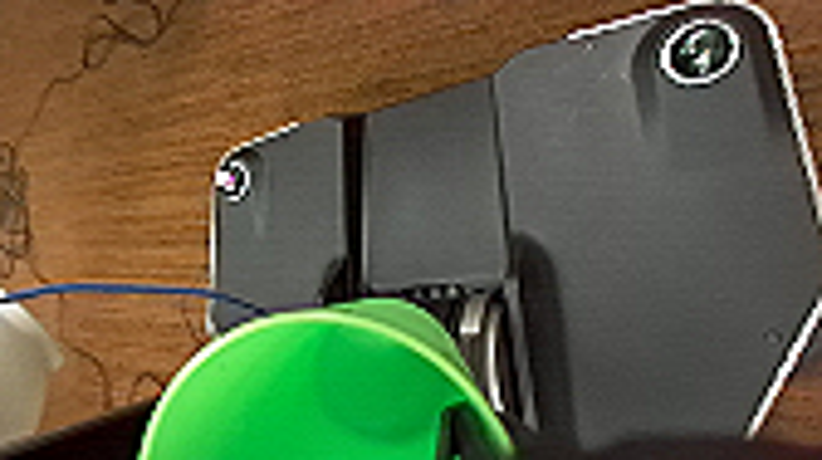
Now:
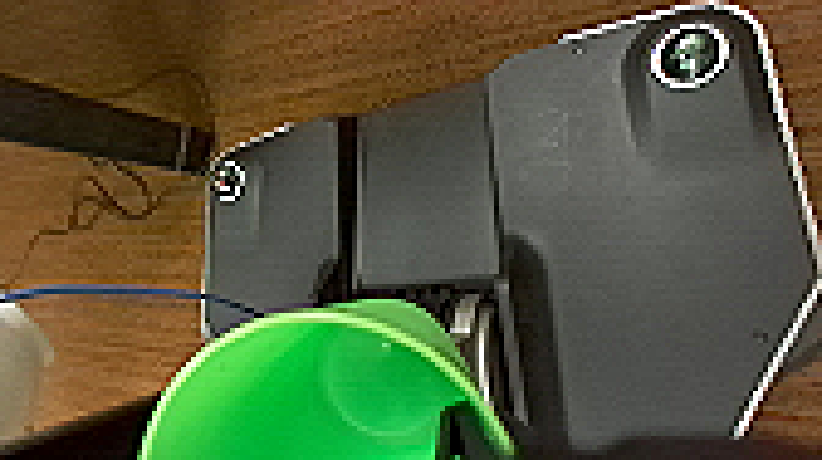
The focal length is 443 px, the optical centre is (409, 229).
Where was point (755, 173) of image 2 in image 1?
[768, 171]
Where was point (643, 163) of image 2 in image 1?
[653, 162]
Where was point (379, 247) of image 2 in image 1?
[385, 246]
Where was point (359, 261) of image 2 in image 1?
[365, 261]
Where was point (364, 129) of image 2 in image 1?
[370, 128]
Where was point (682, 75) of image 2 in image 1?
[692, 71]
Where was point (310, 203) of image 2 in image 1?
[316, 202]
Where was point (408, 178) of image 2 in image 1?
[414, 177]
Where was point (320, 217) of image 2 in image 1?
[326, 216]
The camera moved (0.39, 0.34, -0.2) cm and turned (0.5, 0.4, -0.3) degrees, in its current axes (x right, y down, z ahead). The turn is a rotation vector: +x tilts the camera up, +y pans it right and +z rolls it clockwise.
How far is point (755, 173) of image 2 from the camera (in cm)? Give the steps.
Same point in image 1: (768, 171)
Lens distortion: small
Corrected for the turn = (768, 171) rotated by (-0.5, -0.4, 0.3) degrees = (763, 177)
Shift in x = 763 - 755 = 8 px, too small to triangulate
Estimated depth ≈ 34.0 cm
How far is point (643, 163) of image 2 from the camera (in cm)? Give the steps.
Same point in image 1: (653, 162)
Lens distortion: small
Corrected for the turn = (653, 162) rotated by (-0.5, -0.4, 0.3) degrees = (649, 167)
Shift in x = 649 - 643 = 6 px, too small to triangulate
Estimated depth ≈ 37.9 cm
